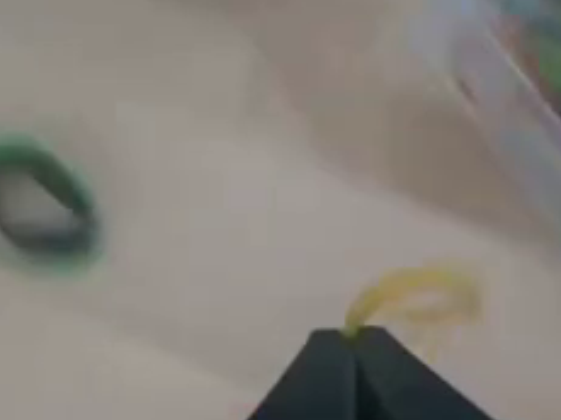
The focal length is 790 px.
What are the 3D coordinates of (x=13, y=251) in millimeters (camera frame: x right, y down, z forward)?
(-102, 16, 300)

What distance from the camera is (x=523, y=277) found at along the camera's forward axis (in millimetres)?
318

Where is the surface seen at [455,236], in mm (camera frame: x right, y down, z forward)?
(70, 11, 321)

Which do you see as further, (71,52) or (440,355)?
(71,52)

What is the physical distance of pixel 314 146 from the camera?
32.6 cm

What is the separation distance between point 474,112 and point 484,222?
0.048 metres

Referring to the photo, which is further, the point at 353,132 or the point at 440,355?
the point at 353,132

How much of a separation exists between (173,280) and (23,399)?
7.0 centimetres

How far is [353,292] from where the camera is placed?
1.015 feet

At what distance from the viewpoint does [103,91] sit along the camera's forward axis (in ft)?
1.062

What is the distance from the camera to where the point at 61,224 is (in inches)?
12.01

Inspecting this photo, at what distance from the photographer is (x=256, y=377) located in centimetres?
29.6

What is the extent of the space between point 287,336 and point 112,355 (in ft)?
0.218

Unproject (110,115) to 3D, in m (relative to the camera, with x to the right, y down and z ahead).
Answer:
(-0.069, -0.038, 0.321)

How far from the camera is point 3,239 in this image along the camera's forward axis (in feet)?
0.988

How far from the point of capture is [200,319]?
30.0 cm

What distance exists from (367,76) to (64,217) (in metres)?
0.138

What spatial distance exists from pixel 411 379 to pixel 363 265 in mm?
224

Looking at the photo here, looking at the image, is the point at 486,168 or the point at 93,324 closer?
the point at 93,324

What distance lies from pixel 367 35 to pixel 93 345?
17.3 cm

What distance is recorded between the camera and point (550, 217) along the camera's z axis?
0.327 meters
